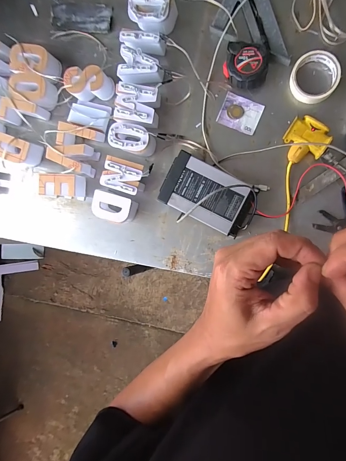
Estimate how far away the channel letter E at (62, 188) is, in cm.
59.3
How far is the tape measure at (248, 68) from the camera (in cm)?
54.0
